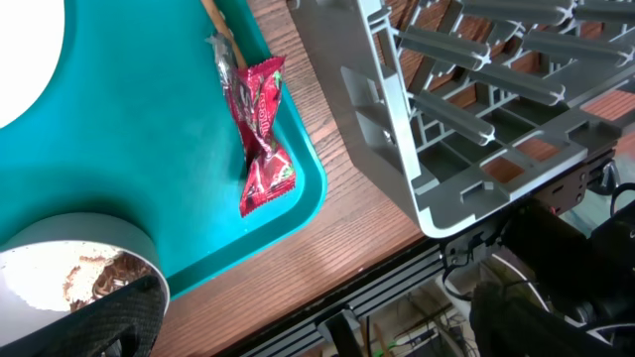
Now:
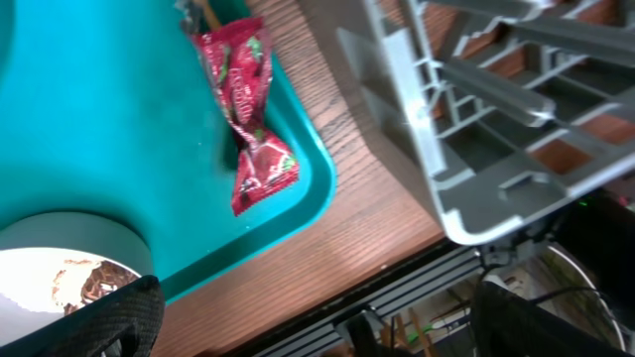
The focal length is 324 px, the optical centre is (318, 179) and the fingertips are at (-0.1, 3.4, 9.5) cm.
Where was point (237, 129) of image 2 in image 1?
[260, 141]
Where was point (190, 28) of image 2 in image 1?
[230, 61]
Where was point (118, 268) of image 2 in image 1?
[131, 264]
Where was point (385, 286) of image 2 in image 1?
[362, 287]
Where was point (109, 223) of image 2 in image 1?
[119, 222]
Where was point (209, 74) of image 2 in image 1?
[243, 97]
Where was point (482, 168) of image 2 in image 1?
[445, 178]
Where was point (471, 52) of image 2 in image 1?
[435, 86]
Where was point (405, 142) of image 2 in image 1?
[392, 155]
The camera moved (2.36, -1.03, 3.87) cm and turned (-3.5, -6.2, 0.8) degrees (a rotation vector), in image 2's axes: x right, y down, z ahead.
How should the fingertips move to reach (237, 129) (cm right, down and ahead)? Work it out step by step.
Same point in image 1: (260, 141)
Lens distortion: small
Corrected for the turn = (260, 141) rotated by (3.5, 6.2, -0.8) degrees = (295, 122)
Shift in x = 295 - 237 = 58 px
Pixels from centre = 295 - 318 = -23 px
Depth = (focal length · move right - pixels from centre · move ahead) / shift = (324 · 2.36 - (-23) · 3.87) / 58 = (764.64 - (-89.01)) / 58 = 853.65 / 58 = 14.7 cm
Right of the camera = (x - centre x) · depth / focal length = (237 - 318) · 14.7 / 324 = -3.7 cm
Down from the camera = (y - centre y) · depth / focal length = (129 - 179) · 14.7 / 324 = -2.3 cm
From the fingertips = (right, down, depth) - fingertips = (-3.7, -2.3, 14.7) - (-0.1, 3.4, 9.5) = (-3.6, -5.7, 5.2) cm
Would closing now pinch that exact spot? no
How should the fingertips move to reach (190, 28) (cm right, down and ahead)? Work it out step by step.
Same point in image 1: (230, 61)
Lens distortion: small
Corrected for the turn = (230, 61) rotated by (3.5, 6.2, -0.8) degrees = (263, 42)
Shift in x = 263 - 190 = 73 px
Pixels from centre = 263 - 318 = -55 px
Depth = (focal length · move right - pixels from centre · move ahead) / shift = (324 · 2.36 - (-55) · 3.87) / 73 = (764.64 - (-212.85)) / 73 = 977.49 / 73 = 13.4 cm
Right of the camera = (x - centre x) · depth / focal length = (190 - 318) · 13.4 / 324 = -5.3 cm
Down from the camera = (y - centre y) · depth / focal length = (28 - 179) · 13.4 / 324 = -6.2 cm
From the fingertips = (right, down, depth) - fingertips = (-5.3, -6.2, 13.4) - (-0.1, 3.4, 9.5) = (-5.2, -9.6, 3.9) cm
Would closing now pinch that exact spot? no
